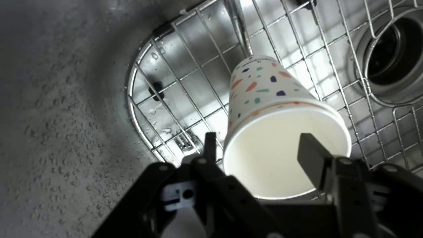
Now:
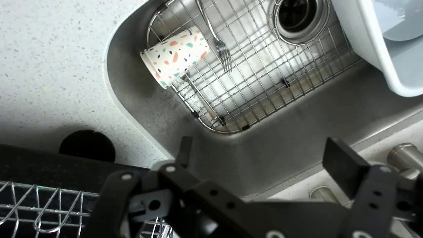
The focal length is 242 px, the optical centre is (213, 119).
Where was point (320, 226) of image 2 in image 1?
on the gripper
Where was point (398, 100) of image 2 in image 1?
out of view
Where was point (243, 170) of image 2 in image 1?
out of view
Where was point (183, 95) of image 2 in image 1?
hidden
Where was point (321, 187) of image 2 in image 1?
out of view
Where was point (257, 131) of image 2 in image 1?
out of view
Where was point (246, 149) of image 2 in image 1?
out of view
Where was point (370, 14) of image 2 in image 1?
out of view
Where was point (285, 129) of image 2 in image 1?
out of view
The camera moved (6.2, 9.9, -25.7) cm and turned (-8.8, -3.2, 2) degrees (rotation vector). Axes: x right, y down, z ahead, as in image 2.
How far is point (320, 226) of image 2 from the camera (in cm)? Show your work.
Match in image 1: it moves with the camera, so can't triangulate
Estimated depth ≈ 8.3 cm
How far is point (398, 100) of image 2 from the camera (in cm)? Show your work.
Match in image 1: out of view, so can't triangulate
Estimated depth ≈ 47.7 cm
